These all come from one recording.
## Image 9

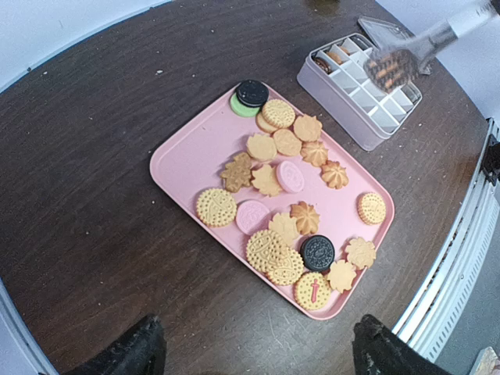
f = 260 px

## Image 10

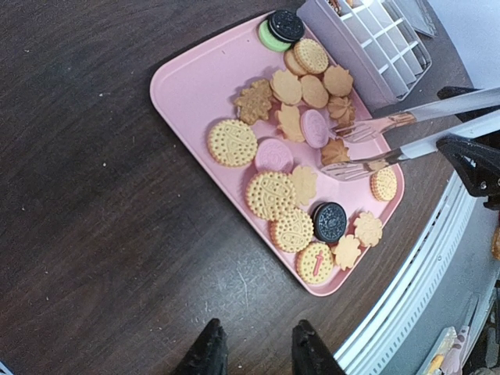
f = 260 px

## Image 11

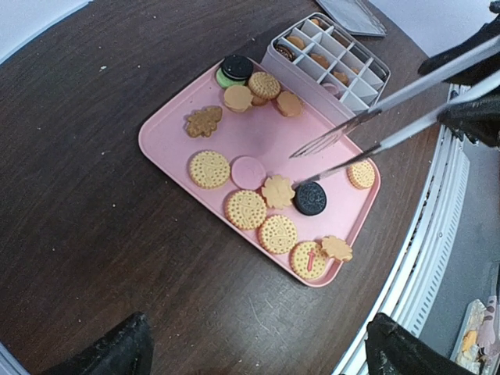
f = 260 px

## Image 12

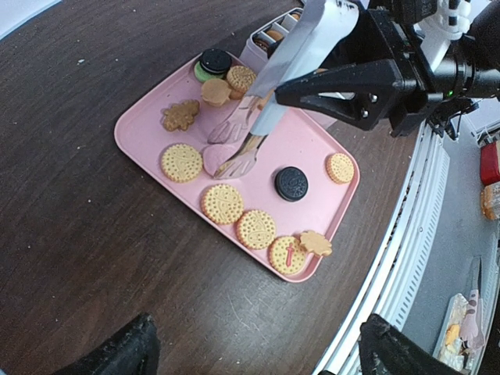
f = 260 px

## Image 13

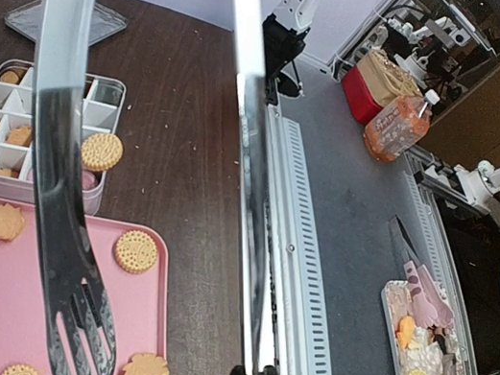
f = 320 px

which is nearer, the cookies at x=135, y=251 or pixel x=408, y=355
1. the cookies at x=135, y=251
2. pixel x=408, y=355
1
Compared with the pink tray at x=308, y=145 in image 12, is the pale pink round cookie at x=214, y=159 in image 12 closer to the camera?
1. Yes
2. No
1
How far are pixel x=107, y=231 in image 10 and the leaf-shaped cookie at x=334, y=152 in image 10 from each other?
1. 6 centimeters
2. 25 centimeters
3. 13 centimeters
2
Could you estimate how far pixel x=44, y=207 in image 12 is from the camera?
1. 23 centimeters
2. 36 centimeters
1
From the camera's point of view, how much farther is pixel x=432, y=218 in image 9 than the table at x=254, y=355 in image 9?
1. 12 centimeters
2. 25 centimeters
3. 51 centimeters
1
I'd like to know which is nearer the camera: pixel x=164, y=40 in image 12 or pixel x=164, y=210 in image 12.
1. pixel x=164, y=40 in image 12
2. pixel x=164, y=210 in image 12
2
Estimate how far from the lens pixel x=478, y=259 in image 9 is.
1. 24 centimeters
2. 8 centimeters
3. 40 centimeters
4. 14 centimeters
3
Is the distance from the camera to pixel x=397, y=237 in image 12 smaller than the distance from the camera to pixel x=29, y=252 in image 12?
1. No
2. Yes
1
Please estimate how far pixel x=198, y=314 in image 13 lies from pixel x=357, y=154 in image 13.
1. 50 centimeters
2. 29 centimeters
1
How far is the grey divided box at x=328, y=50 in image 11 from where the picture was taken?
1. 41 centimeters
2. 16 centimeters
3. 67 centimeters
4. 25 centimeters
1
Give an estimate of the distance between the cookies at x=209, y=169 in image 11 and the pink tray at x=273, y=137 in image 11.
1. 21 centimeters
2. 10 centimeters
2
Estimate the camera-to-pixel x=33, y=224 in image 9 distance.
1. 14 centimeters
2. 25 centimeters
2
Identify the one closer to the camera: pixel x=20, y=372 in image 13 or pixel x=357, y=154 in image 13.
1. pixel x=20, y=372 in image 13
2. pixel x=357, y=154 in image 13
1
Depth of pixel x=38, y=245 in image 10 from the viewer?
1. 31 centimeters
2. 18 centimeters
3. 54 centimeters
2
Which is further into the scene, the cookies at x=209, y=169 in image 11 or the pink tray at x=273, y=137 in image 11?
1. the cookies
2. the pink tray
2
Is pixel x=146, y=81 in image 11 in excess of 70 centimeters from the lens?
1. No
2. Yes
1
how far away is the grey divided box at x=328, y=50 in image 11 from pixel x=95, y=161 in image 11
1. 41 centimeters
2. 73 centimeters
1
